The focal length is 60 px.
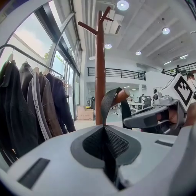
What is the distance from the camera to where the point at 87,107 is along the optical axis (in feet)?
10.375

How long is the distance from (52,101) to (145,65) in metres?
7.494

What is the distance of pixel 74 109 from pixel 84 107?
51.6 centimetres

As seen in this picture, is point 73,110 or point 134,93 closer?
point 73,110

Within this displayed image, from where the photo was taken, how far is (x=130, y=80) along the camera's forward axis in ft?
15.347

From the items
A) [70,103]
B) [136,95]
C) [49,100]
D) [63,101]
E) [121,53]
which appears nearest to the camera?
[49,100]

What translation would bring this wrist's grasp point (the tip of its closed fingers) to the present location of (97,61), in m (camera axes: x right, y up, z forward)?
(-0.019, 0.159, 0.045)

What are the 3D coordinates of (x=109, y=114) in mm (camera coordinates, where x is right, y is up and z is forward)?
(737, -1044, 3558)

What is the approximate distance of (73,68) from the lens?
2.400m

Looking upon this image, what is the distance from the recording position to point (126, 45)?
3.346 metres

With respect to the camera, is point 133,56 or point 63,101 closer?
point 63,101

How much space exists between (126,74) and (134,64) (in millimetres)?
1510

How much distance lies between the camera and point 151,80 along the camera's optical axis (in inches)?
161.59

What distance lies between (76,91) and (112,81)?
3071 millimetres

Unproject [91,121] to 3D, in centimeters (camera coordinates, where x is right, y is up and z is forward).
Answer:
(-30.6, -106.8, 247.2)

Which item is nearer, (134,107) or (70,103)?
(70,103)

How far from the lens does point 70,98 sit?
7.237ft

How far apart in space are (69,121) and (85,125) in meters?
1.755

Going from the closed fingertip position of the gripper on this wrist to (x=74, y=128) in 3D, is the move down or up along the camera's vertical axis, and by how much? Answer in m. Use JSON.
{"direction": "down", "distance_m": 0.332}

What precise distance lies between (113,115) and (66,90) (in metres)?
2.784

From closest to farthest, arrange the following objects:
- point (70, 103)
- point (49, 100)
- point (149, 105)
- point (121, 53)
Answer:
point (49, 100) → point (70, 103) → point (149, 105) → point (121, 53)

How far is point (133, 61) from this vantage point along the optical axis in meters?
4.489

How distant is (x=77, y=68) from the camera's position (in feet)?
8.972

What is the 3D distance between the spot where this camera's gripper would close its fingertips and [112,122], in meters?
2.664

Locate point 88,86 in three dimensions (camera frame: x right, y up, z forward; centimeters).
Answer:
(-79.4, 94.5, 460.4)

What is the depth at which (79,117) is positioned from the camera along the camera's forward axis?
2.603 metres

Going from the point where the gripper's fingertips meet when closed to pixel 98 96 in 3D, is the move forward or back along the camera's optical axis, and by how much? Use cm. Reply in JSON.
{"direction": "forward", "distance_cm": 4.8}
